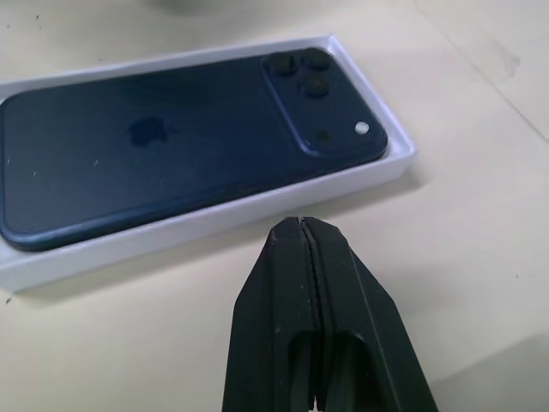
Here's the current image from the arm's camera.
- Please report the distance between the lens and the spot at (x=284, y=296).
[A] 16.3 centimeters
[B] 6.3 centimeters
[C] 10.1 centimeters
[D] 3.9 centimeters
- B
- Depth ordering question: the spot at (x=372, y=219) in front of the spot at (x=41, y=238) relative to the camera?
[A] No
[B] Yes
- A
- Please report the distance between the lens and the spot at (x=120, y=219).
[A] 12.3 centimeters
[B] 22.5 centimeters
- A
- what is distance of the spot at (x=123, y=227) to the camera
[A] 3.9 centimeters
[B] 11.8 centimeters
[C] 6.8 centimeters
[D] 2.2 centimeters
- B
